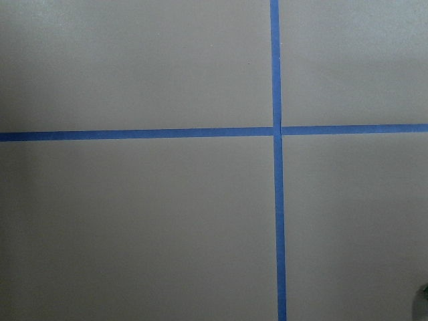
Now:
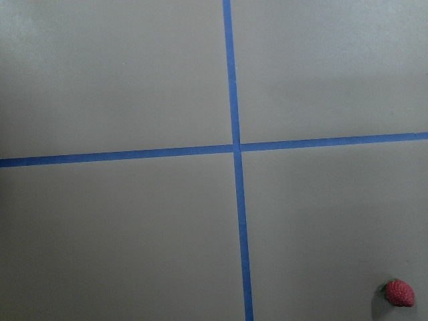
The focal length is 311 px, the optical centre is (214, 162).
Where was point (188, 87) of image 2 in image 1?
[228, 62]
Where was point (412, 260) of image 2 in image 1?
out of view
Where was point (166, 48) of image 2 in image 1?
[205, 18]
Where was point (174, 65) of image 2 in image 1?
[213, 38]
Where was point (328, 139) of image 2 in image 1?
[377, 126]
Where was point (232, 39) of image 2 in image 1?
[278, 11]
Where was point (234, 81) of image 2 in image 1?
[278, 58]
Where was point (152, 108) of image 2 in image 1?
[188, 84]
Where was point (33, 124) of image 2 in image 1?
[60, 95]
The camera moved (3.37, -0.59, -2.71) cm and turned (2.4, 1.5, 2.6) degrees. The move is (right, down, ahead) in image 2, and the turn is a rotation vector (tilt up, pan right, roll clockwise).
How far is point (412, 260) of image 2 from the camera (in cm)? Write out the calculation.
Match in image 1: out of view, so can't triangulate
Estimated depth ~ 39.3 cm
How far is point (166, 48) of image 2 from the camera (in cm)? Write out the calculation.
Match in image 1: (205, 18)
Lens distortion: small
With the camera's turn undone = (205, 18) rotated by (-2.4, -1.5, -2.6) degrees = (191, 34)
Shift in x = 191 - 166 = 25 px
Pixels from centre = 191 - 214 = -23 px
Depth = (focal length * move right - pixels from centre * move ahead) / shift = (311 * 3.37 - (-23) * (-2.71)) / 25 = (1048.07 - 62.33) / 25 = 985.74 / 25 = 39.4 cm
